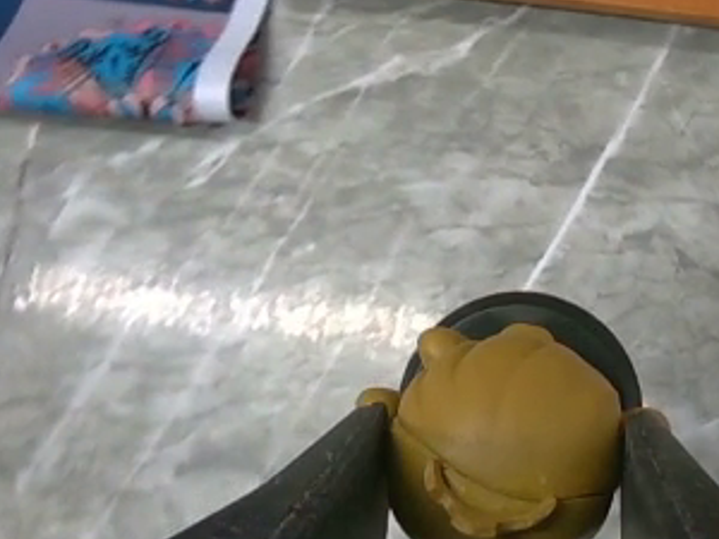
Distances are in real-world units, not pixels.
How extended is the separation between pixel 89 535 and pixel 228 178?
0.120 metres

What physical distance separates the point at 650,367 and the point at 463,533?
158 mm

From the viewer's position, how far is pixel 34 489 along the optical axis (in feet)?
1.035

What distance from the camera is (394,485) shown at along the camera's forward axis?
0.451 feet

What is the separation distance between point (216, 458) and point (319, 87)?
12.3 centimetres

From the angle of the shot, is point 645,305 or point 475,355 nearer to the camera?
point 475,355

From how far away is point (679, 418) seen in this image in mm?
269

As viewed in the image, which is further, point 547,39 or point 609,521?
point 547,39

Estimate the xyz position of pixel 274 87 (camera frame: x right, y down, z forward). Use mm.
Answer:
(-26, -59, 322)

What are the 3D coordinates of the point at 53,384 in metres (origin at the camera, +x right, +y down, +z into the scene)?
(-0.095, 0.037, 0.321)

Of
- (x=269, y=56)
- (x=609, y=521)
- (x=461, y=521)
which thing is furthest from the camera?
(x=269, y=56)

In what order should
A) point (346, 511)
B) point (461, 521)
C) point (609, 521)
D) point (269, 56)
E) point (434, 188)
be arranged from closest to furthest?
point (346, 511)
point (461, 521)
point (609, 521)
point (434, 188)
point (269, 56)

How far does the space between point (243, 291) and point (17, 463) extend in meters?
0.090

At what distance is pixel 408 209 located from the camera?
0.993 feet

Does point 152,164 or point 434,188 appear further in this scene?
point 152,164

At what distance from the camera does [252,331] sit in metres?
0.308

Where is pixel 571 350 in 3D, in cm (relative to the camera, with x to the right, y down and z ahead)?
(3.3, 1.3, 14.6)

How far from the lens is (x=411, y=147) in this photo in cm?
30.6

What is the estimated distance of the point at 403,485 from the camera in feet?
0.448

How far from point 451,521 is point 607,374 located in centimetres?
4.2

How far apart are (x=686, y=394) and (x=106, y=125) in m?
0.208

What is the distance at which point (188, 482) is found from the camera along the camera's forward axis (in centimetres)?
30.3

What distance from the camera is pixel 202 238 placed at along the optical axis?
1.043 feet
